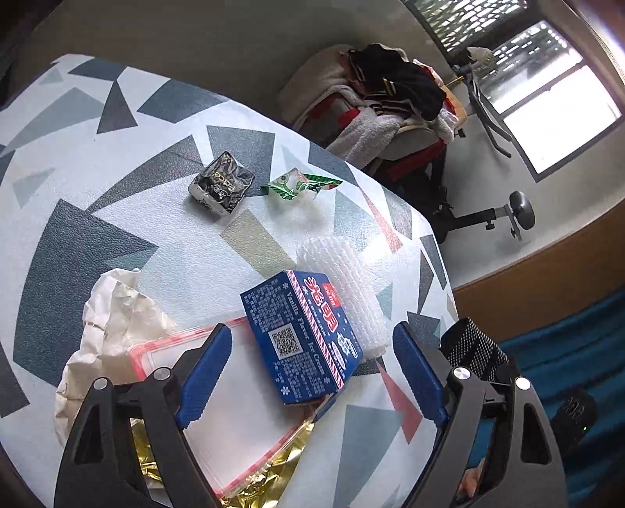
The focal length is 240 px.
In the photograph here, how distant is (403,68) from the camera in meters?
0.690

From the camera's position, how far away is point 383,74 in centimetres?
70.6

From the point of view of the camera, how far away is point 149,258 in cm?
16.5

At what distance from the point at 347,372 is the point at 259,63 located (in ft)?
3.664

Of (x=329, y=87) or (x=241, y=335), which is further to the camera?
(x=329, y=87)

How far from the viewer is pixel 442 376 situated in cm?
7.0

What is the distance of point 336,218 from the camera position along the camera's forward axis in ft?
1.084

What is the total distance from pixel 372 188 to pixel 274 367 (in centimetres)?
39.0

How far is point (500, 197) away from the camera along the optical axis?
1.063m

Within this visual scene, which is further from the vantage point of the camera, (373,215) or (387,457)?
(373,215)

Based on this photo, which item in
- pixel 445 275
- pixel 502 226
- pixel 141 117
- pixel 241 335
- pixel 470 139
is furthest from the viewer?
pixel 470 139

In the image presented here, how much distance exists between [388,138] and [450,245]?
930 mm

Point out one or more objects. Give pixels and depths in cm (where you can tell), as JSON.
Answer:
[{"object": "white foam net", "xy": [344, 280]}, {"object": "black wrapper", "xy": [220, 187], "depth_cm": 21.2}, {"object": "green wrapper", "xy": [300, 185], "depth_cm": 25.7}, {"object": "blue ice cream box", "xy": [302, 336], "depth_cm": 13.6}, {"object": "clear red-rimmed container", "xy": [234, 422]}]

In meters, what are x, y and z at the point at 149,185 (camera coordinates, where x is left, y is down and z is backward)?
(0.155, -0.071, -0.185)

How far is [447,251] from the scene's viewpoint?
134.3 centimetres

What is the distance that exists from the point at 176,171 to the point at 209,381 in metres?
0.211

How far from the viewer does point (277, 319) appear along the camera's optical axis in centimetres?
14.3

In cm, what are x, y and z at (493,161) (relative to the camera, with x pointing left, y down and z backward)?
(-110.6, -59.8, -105.6)
